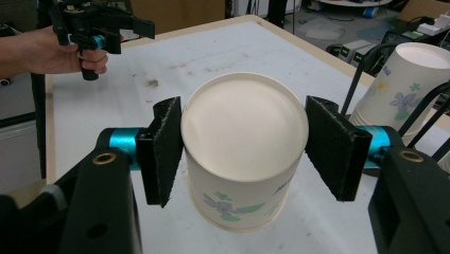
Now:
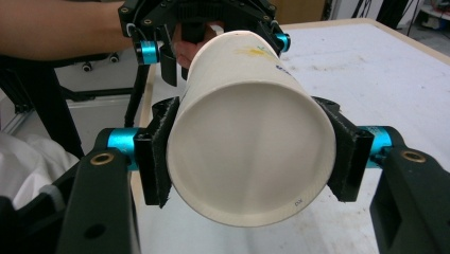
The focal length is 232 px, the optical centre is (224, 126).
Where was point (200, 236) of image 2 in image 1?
hidden
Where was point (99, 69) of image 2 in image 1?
out of view
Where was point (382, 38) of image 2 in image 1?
[261, 34]
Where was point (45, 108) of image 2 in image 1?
out of view
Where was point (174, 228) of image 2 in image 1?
hidden
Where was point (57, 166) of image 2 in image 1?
out of view
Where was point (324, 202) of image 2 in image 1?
hidden
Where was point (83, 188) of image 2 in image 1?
on the gripper
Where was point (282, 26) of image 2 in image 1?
[179, 32]
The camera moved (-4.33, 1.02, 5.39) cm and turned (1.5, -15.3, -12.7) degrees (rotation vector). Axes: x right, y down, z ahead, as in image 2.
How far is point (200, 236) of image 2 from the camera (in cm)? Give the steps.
Match in image 1: hidden, so can't triangulate
Depth by eye ≈ 19.6 cm
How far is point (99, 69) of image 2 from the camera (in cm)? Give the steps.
Match in image 1: out of view, so can't triangulate
Depth by eye ≈ 174.9 cm
